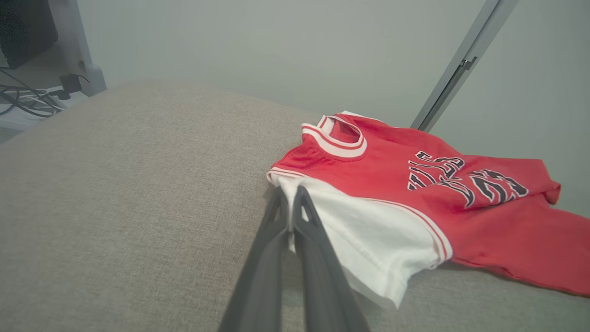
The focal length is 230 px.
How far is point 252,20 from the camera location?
54.7cm

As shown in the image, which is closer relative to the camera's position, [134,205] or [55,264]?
[55,264]

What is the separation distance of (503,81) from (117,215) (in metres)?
0.87

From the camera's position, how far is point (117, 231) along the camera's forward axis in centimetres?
16.0

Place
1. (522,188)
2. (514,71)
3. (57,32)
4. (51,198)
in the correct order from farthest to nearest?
(57,32)
(514,71)
(522,188)
(51,198)

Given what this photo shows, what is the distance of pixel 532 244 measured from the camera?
8.02 inches

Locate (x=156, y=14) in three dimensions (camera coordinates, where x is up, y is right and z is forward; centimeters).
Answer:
(36.0, -33.5, 54.5)

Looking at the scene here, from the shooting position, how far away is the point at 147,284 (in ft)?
0.46

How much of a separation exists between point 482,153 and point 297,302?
2.855 feet

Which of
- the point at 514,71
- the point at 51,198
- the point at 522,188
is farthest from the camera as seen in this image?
the point at 514,71

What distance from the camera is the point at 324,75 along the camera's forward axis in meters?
0.62

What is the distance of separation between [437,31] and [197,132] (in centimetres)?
60.6

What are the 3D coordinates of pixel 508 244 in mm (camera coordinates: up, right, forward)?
(-74, 193, 198)

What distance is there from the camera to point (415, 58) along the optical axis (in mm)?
581

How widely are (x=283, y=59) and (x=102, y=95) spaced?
0.41 m

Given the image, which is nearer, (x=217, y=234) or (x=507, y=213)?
(x=217, y=234)

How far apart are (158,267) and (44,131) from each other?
0.23 meters

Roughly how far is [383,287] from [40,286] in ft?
0.65

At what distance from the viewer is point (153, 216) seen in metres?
0.17

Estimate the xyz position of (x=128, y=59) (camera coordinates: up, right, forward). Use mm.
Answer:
(282, -454, 617)

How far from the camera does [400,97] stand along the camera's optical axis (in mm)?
646

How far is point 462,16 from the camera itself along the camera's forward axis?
51.8 centimetres

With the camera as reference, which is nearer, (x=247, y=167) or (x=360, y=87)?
(x=247, y=167)
